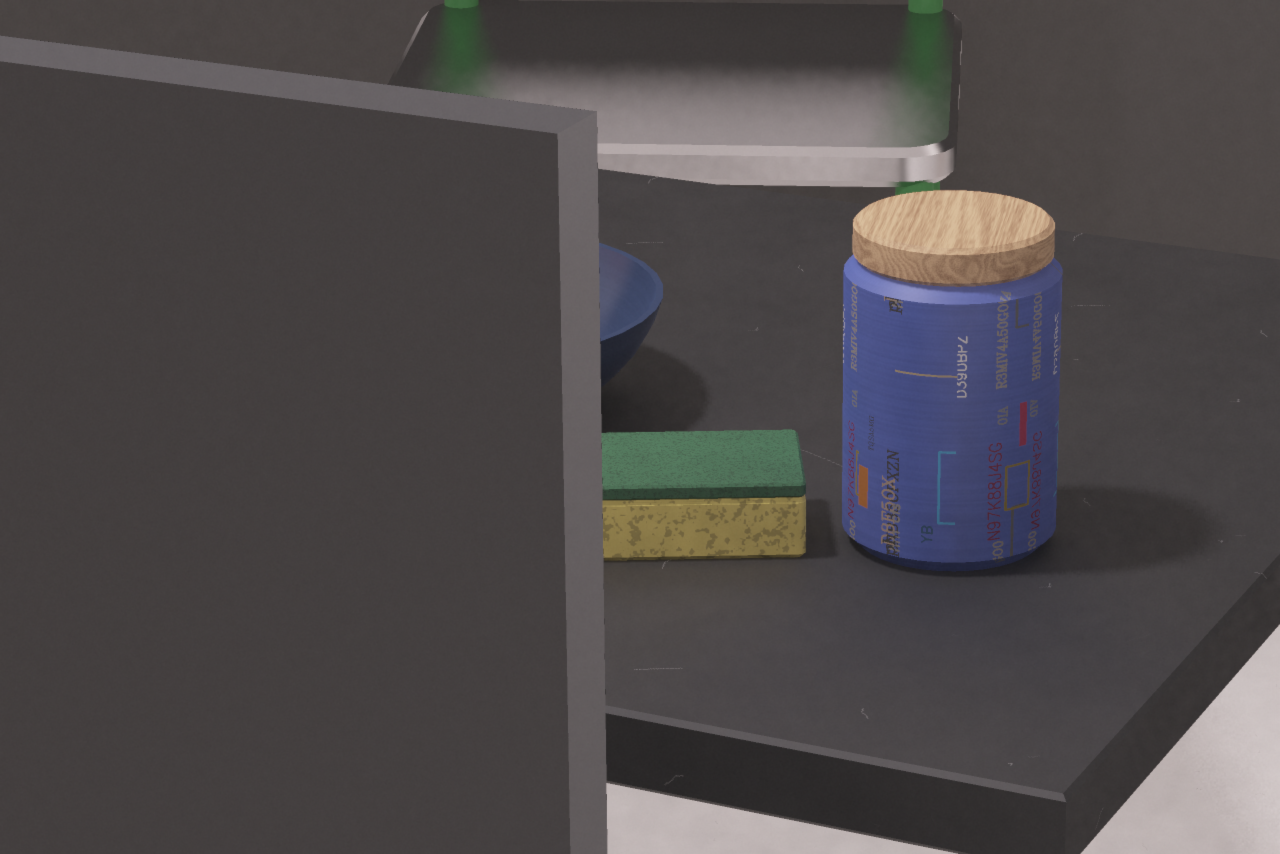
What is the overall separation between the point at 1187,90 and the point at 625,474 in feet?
8.196

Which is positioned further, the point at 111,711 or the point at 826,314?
the point at 826,314

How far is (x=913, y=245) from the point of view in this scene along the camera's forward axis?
5.022ft

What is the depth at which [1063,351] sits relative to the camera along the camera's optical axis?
1.804m

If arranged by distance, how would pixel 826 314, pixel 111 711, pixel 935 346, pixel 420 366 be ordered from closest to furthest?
pixel 420 366 → pixel 111 711 → pixel 935 346 → pixel 826 314

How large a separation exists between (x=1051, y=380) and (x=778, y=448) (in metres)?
0.114

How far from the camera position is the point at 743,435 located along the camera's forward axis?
162.3 centimetres

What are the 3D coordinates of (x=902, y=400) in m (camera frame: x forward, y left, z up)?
(1.548, -0.097, 0.010)

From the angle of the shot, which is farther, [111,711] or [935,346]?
[935,346]

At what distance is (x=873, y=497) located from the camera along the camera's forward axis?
61.81 inches

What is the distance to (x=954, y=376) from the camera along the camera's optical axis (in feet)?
5.048

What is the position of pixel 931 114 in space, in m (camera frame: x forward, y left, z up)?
(3.108, -0.217, 0.233)

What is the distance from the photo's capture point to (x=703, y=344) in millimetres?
1817

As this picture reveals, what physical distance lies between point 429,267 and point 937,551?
0.614 metres

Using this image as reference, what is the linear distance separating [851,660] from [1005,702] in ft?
0.211

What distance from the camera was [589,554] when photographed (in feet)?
3.274

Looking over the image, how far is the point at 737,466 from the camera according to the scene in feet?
5.221
